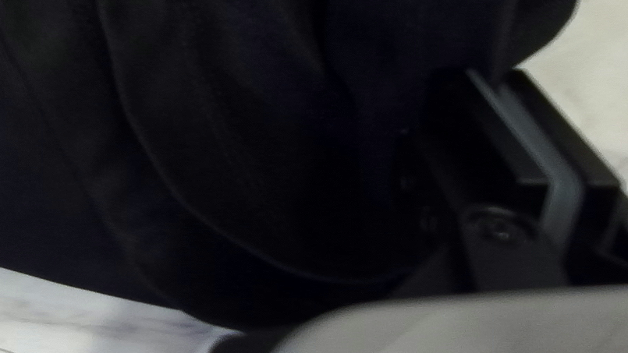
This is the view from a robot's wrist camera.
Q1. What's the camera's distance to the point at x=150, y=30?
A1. 6.9in

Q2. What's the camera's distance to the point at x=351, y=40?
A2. 7.0in

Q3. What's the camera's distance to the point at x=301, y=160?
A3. 7.5in

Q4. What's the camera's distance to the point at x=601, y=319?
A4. 3.4in

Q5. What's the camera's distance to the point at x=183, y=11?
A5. 6.8in

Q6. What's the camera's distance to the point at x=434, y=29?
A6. 6.4in

